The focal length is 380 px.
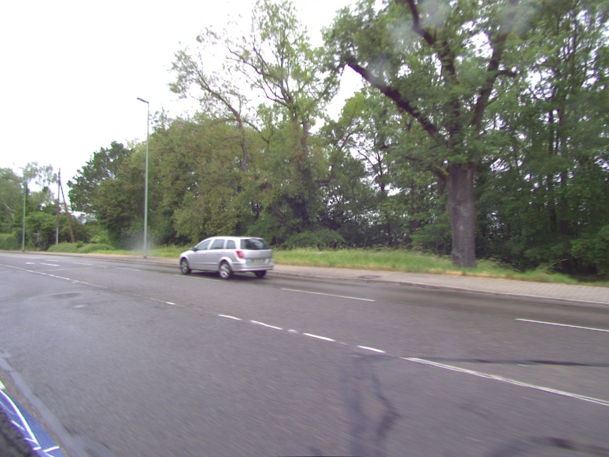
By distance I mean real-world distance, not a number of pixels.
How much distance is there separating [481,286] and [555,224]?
22344mm

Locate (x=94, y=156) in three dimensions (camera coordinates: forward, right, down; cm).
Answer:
(5262, -2831, -946)

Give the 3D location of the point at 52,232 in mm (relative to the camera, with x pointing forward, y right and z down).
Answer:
(48720, -31255, 491)

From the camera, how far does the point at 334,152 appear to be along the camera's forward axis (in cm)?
3562

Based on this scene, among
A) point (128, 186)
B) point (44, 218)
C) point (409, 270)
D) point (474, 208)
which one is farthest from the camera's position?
point (44, 218)

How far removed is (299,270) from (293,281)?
2839 mm

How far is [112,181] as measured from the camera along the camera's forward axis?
53.8m

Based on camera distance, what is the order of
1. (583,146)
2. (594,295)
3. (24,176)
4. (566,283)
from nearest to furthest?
(594,295) → (566,283) → (583,146) → (24,176)

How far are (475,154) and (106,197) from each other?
42170 mm

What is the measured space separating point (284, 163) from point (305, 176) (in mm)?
1889

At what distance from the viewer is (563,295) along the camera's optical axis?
8.98 m

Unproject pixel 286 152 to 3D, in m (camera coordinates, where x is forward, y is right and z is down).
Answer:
(30.42, -1.38, -5.89)

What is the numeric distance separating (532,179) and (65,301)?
2544cm

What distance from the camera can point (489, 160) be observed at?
15110mm

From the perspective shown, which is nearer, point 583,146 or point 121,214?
point 583,146

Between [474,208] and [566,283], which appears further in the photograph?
[474,208]

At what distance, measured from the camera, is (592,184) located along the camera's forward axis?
22.3 metres

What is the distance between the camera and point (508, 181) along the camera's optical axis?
90.0 feet

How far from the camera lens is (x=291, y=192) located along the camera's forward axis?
29095 millimetres

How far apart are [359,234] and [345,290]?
43.2m

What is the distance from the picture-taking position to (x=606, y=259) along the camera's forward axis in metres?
21.7

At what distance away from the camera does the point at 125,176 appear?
4462 cm

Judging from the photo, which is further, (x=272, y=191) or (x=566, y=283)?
(x=272, y=191)
